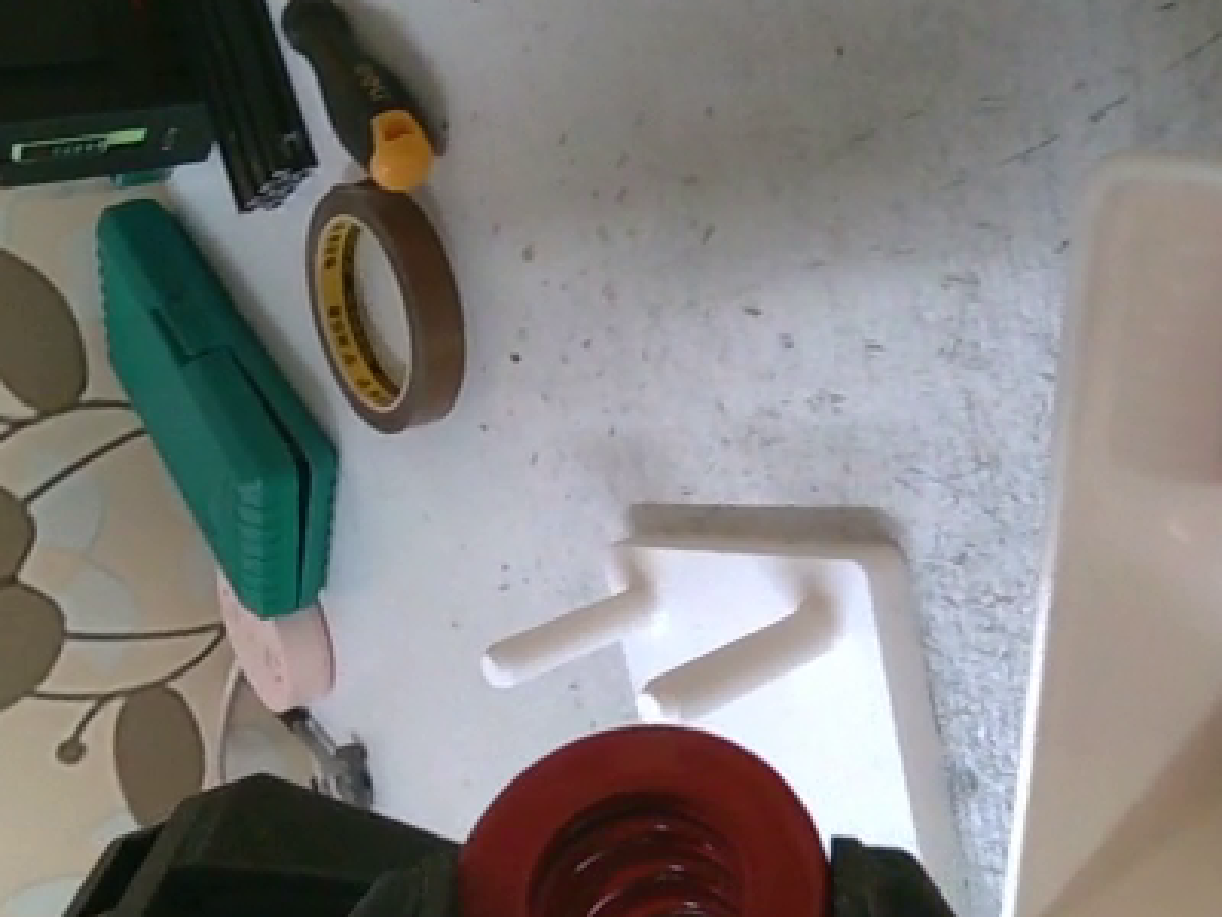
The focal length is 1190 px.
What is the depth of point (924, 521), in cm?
29.7
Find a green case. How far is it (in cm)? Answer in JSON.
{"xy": [252, 466], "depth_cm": 57.2}
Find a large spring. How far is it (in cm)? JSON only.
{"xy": [646, 875], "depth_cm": 10.0}
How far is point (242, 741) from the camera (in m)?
0.791
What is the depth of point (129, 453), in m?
0.762
